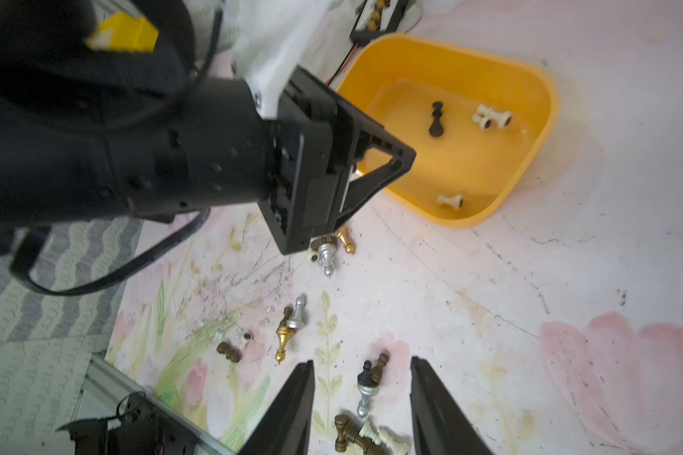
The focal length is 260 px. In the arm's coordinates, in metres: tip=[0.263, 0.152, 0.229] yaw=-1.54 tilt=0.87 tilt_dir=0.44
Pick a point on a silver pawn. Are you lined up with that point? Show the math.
Silver pawn: pixel (294, 323)
Spot straight below the gripper: (445, 337)
Error right in the picture ≈ -0.190 m
Error up in the picture ≈ 0.011 m
Picture right, in the arm's axes = (cos(yaw), sin(yaw)) = (cos(-1.54), sin(-1.54)) = (0.031, -1.000)
Picture up, in the arm's axes = (-sin(yaw), cos(yaw)) = (1.000, 0.031)
Move = error right * picture right + error up * picture up = -0.190 * (0.031, -1.000) + 0.011 * (1.000, 0.031) = (0.005, 0.190) m
New position = tip + move = (0.263, 0.152) + (0.005, 0.190) = (0.268, 0.342) m
Length of the move = sqrt(0.005^2 + 0.190^2) = 0.190 m
Lined up (within 0.02 m)? 0.190 >= 0.02, so no
